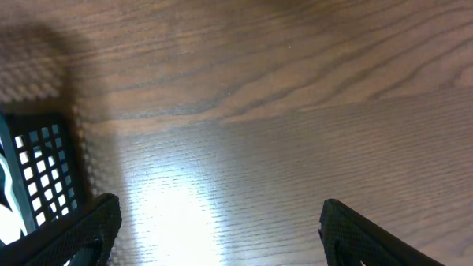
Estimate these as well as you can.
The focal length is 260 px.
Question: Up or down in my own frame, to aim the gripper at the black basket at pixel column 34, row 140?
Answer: down

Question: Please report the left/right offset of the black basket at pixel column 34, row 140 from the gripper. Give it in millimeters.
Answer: left 143 mm

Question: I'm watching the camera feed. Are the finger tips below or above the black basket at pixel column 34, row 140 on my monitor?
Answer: below

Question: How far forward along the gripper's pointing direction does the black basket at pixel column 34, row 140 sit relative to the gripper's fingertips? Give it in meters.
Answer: 0.100 m

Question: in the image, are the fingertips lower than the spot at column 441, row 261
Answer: no

